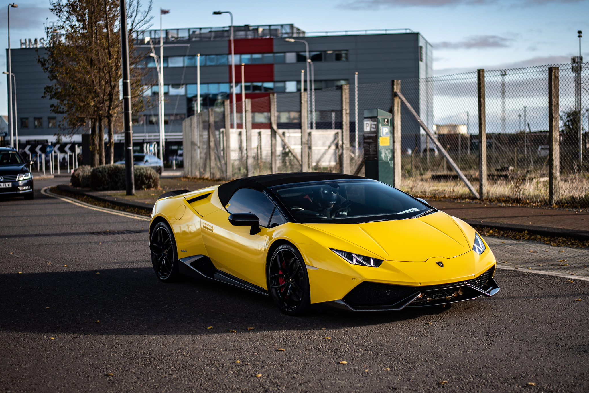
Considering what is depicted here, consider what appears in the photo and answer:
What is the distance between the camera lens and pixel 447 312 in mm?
5896

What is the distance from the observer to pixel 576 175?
13.6 meters

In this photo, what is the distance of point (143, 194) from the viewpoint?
20.4 m

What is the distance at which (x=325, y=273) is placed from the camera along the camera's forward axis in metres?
5.55

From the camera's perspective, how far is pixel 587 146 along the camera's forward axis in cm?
1372

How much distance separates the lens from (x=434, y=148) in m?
16.5

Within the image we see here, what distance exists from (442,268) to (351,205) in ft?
4.25

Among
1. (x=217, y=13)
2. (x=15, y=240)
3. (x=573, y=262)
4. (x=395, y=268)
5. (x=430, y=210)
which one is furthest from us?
(x=217, y=13)

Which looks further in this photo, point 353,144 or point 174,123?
point 174,123

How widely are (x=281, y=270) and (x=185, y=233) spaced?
1707 millimetres

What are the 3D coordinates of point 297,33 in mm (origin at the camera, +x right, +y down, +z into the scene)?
(366, -18361, 77470)

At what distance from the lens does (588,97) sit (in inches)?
502

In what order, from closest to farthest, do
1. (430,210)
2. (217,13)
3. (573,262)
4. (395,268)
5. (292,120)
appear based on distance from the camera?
(395,268) < (430,210) < (573,262) < (217,13) < (292,120)

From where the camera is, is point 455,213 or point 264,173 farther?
point 264,173

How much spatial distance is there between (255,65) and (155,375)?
73.6 metres

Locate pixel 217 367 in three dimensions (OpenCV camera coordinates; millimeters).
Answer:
(-514, 1145, 4604)

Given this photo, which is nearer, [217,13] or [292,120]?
[217,13]

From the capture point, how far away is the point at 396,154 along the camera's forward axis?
1619cm

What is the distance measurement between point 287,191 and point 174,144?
199ft

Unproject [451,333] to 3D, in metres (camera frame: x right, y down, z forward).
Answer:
(1.21, 1.05, 5.23)

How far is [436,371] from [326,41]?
7254 cm

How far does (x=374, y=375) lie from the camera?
433 cm

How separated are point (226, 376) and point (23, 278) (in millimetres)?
4532
